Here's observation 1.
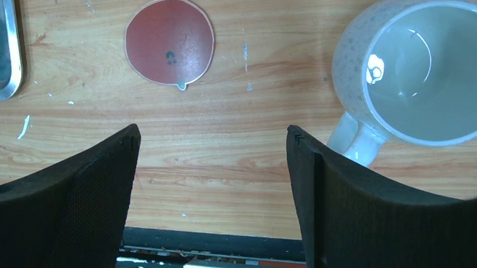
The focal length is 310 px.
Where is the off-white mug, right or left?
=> right
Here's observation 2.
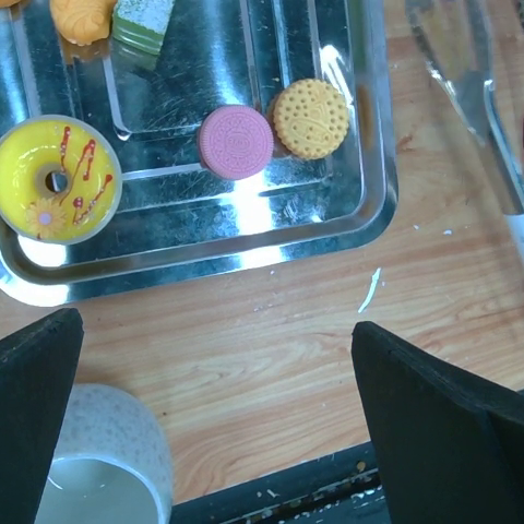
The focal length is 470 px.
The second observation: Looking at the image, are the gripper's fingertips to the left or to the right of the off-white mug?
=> right
